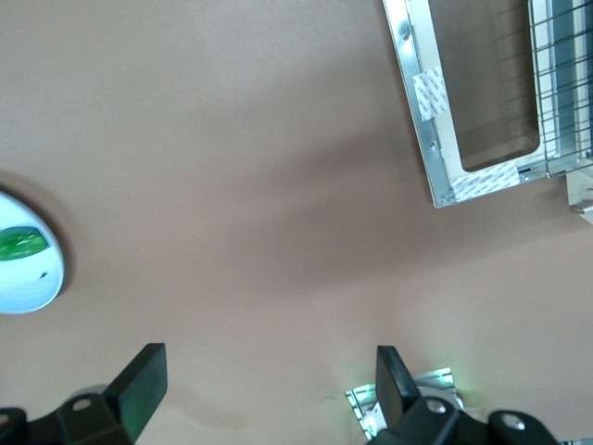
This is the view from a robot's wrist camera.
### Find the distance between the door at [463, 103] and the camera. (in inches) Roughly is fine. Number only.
17

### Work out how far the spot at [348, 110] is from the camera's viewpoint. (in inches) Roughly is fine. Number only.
17

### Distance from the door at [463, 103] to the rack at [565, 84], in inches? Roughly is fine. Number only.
4

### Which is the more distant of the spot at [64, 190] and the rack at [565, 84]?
spot at [64, 190]

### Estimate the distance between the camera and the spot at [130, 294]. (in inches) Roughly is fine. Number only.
23

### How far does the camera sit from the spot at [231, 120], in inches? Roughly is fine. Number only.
18

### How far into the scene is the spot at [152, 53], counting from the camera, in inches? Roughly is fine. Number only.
16

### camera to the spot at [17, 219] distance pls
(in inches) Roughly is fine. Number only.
20

